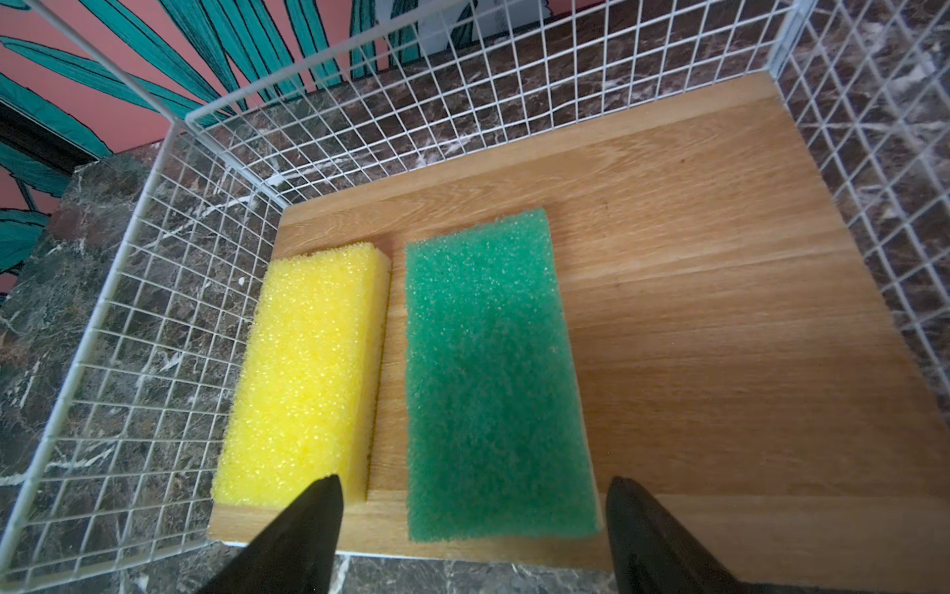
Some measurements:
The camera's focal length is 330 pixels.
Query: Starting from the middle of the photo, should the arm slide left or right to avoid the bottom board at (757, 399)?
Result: Left.
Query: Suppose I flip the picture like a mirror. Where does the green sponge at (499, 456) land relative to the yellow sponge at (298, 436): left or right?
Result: Left.
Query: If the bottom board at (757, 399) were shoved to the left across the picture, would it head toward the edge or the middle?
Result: The middle.
